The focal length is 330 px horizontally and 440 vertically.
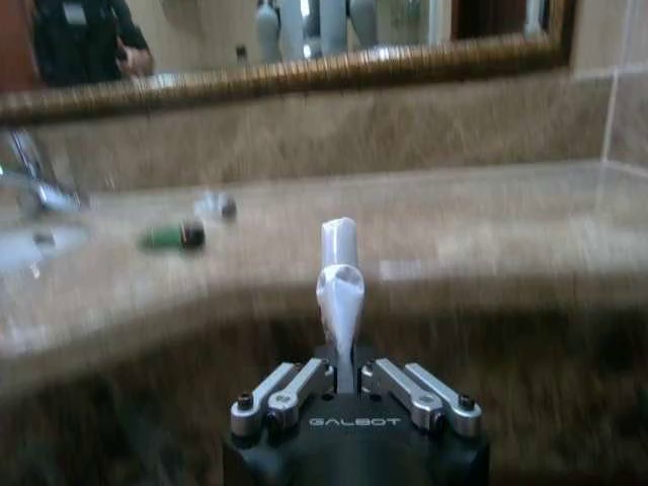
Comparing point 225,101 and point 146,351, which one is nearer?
point 146,351

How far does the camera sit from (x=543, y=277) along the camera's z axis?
1.041ft

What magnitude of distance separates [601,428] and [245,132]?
0.668m

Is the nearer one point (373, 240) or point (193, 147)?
point (373, 240)

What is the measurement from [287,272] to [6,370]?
0.250 meters

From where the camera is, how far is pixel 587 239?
1.140ft

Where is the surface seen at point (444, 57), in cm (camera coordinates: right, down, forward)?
(21.7, -26.6, 60.7)

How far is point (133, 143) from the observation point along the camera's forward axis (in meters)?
0.731

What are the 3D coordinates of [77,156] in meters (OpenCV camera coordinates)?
(-0.577, -0.160, 0.754)

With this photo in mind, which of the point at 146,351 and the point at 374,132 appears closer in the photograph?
the point at 146,351

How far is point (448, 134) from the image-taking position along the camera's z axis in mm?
634

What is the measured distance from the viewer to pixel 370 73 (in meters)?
0.634

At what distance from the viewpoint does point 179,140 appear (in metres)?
0.714

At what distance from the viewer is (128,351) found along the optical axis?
322mm

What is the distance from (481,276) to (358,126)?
1.313ft

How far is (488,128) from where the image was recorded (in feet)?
2.039

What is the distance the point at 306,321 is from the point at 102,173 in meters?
0.665

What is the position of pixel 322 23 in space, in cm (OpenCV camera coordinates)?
(-1.9, -66.8, 129.8)

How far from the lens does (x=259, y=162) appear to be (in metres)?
0.698

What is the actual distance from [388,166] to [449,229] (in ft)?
0.930

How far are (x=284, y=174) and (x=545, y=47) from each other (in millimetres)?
514
